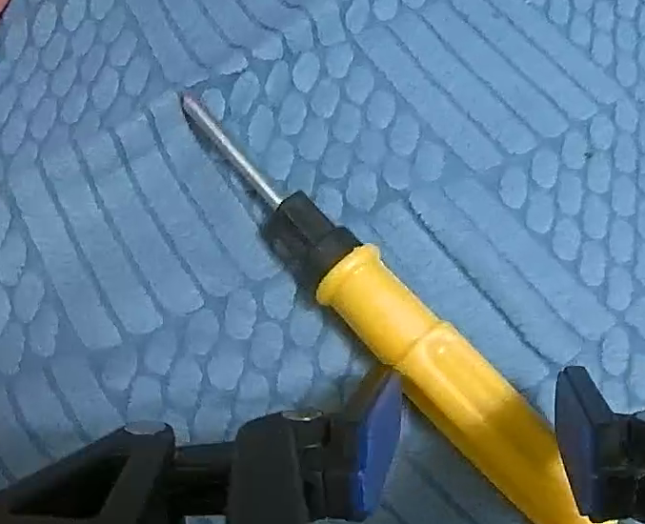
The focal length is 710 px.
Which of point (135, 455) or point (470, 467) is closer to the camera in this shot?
point (135, 455)

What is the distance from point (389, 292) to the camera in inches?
7.14

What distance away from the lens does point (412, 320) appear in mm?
177

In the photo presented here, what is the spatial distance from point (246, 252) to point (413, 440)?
68mm

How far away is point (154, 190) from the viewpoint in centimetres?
20.8

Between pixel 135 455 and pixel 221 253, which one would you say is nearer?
pixel 135 455

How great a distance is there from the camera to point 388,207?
0.209 metres

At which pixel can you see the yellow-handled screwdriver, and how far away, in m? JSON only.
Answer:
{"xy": [453, 372], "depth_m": 0.170}

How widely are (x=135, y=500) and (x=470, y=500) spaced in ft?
0.385

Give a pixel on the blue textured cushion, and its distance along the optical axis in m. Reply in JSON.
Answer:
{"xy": [577, 49], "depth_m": 0.233}

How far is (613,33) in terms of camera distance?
23.6 centimetres

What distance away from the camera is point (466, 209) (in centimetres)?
21.0

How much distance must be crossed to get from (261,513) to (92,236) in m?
0.140

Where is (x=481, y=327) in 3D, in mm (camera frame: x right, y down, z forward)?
(43, 18, 195)

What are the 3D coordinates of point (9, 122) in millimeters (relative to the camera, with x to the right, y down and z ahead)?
(-103, -42, 216)

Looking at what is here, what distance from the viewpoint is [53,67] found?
22.5 centimetres

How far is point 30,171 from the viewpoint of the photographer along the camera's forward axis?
0.210 m

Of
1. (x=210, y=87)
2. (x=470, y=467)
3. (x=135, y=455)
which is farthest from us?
(x=210, y=87)

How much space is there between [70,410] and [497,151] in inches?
5.75
